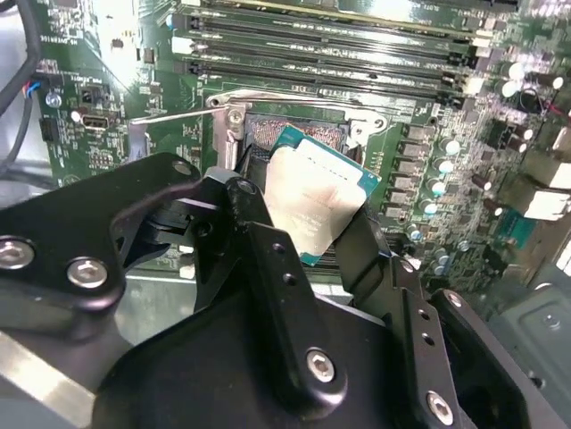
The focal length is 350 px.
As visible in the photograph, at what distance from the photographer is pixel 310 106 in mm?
199

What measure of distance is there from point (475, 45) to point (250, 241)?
158 millimetres

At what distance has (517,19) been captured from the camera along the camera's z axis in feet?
0.60

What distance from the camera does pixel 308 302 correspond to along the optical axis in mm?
77

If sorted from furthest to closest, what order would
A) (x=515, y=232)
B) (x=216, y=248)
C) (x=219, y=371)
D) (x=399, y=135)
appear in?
1. (x=515, y=232)
2. (x=399, y=135)
3. (x=216, y=248)
4. (x=219, y=371)

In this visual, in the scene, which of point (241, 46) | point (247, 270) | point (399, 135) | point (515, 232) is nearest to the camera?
point (247, 270)

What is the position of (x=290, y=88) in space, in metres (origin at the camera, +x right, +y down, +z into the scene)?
(0.003, -0.068, 0.194)

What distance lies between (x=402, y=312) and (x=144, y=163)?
83mm

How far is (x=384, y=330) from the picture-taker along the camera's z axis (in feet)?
0.31

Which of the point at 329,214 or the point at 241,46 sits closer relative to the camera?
the point at 329,214

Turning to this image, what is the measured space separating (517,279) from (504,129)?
0.10 metres

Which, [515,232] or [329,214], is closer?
[329,214]

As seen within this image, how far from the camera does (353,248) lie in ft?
0.48

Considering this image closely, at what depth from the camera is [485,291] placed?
269mm

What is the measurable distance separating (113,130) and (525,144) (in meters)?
0.24

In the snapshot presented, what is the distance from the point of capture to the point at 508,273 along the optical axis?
0.758 ft

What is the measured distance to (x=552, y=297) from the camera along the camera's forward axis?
0.665 feet

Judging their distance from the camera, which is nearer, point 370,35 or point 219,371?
point 219,371

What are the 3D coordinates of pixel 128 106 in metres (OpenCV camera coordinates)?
(-0.087, -0.059, 0.196)

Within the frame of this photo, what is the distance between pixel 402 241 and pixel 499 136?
0.09 metres

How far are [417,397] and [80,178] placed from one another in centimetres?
21.8

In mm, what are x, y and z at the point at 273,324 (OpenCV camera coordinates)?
(-2, 22, 69)

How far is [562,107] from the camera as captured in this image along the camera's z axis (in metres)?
0.20
